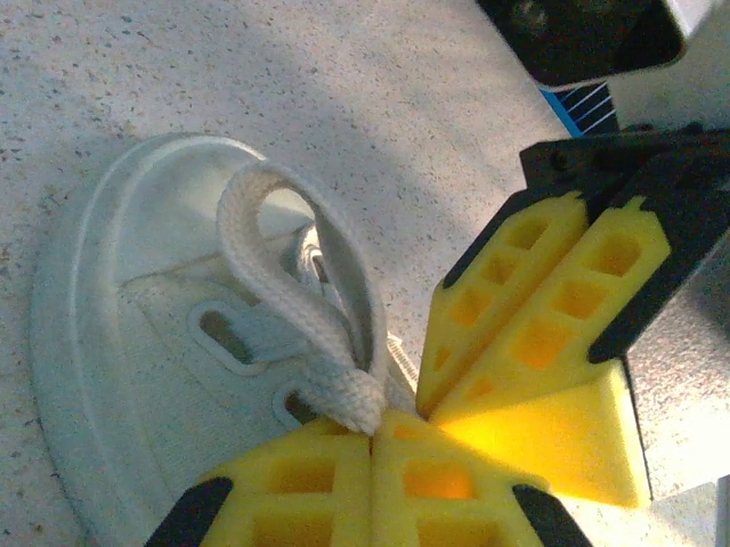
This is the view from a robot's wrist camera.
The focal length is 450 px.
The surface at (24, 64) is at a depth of 167 millimetres.
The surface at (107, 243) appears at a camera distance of 109 millimetres.
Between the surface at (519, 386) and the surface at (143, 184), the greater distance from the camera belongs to the surface at (143, 184).
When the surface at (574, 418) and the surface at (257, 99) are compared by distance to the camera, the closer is the surface at (574, 418).
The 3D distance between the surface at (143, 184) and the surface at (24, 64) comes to 101 millimetres.
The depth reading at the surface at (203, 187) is 127 millimetres.
